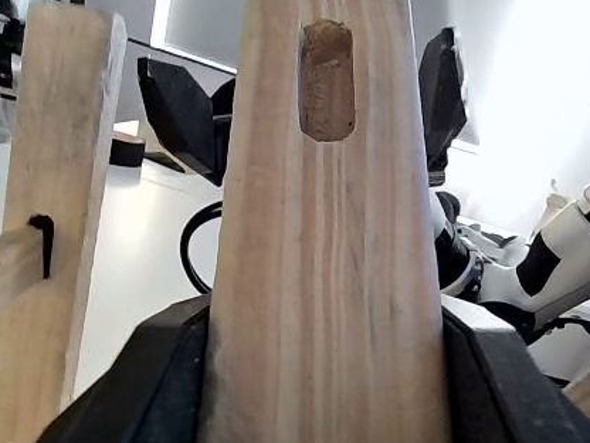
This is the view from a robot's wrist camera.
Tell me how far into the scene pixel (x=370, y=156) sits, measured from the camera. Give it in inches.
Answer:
3.5 inches
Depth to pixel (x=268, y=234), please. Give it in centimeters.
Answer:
8.5 centimeters
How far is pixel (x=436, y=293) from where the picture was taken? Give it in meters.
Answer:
0.080 meters
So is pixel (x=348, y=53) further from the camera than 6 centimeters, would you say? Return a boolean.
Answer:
True
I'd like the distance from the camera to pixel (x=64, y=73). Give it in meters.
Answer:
0.185 meters
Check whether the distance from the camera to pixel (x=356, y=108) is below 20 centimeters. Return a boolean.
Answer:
True
